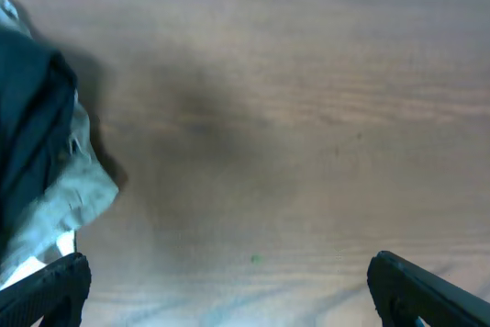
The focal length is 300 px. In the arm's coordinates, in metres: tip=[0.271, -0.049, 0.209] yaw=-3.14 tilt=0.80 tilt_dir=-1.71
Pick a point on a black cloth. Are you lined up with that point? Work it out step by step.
Black cloth: pixel (5, 78)
Going straight down, the gripper lands at: (197, 264)
Gap right in the image ≈ -0.136 m
Gap up in the image ≈ 0.113 m
Image right, in the arm's axes = (cos(yaw), sin(yaw)) = (cos(-3.14), sin(-3.14)) = (-1.000, -0.002)
Image up, in the arm's axes = (-sin(yaw), cos(yaw)) = (0.002, -1.000)
Move = gap right · image right + gap up · image up = -0.136 · (-1.000, -0.002) + 0.113 · (0.002, -1.000) = (0.136, -0.113) m
Target = tip + move = (0.271, -0.049) + (0.136, -0.113) = (0.407, -0.162) m
Distance to move = √(0.136² + (-0.113)²) = 0.177 m
Lined up (within 0.02 m)? 0.177 ≥ 0.02, so no
